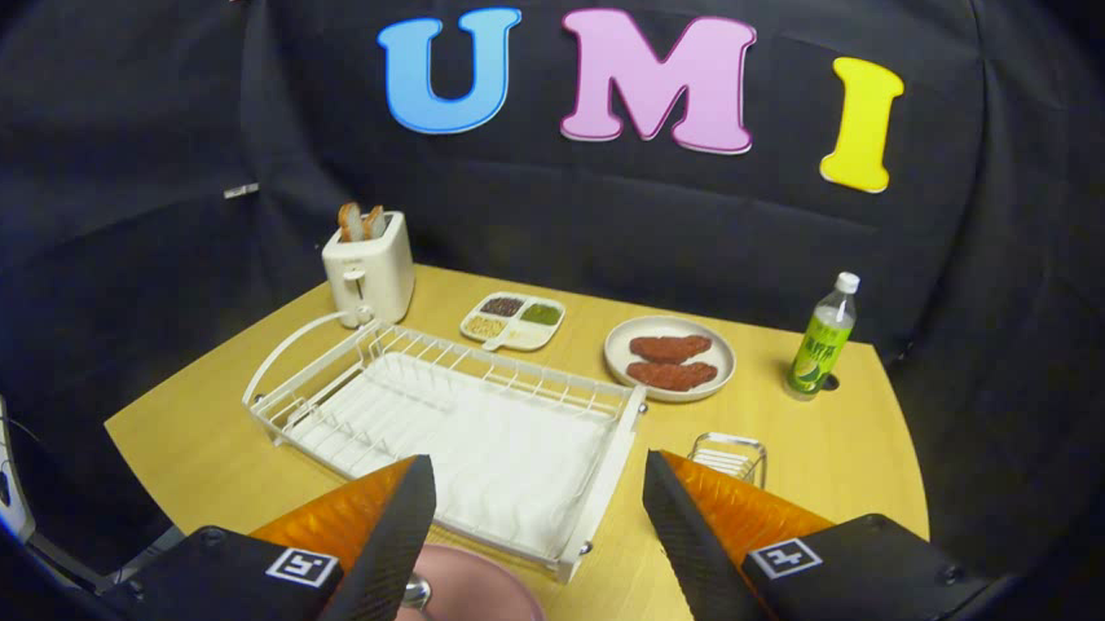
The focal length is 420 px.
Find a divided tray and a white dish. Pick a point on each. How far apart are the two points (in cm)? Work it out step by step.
Divided tray: at (513, 320), depth: about 69.4 cm
White dish: at (624, 370), depth: about 58.4 cm
Offset in the image plane: about 18.0 cm
Depth offset = 69.4 - 58.4 = 11.0 cm
Distance = sqrt(offset in the image plane^2 + depth offset^2) = sqrt(18.0^2 + 11.0^2) = 21.1 cm
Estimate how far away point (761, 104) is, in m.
0.60
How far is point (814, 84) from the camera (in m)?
0.55
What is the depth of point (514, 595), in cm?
25.6
